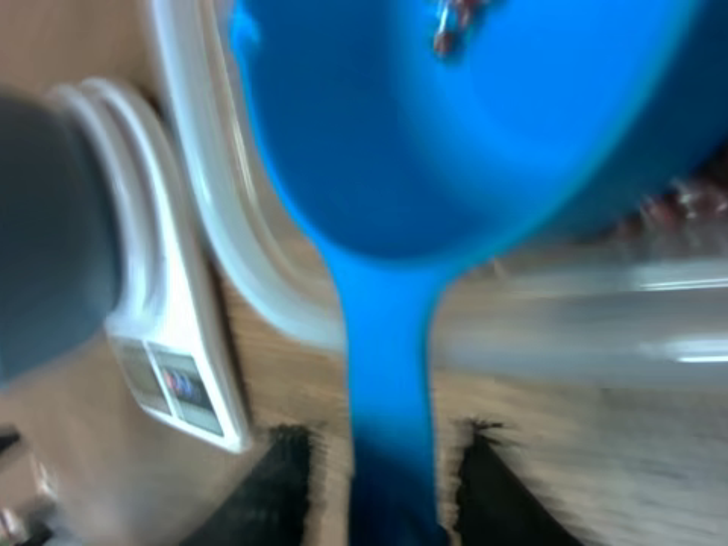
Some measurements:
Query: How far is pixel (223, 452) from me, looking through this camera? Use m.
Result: ~0.327 m
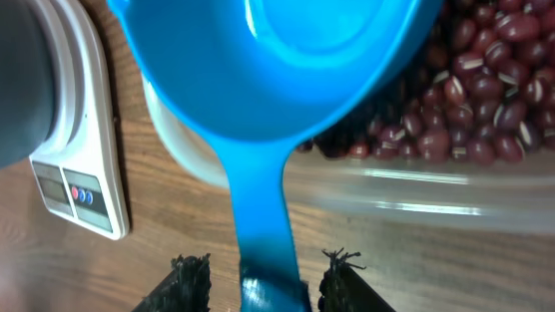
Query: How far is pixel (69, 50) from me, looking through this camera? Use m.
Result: ~0.239 m
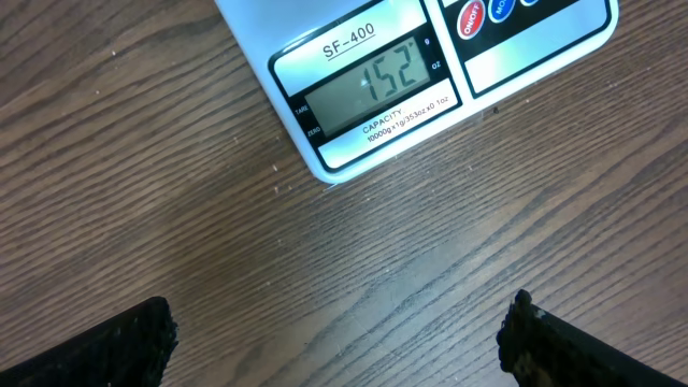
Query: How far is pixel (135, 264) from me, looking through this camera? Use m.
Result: ~0.178 m
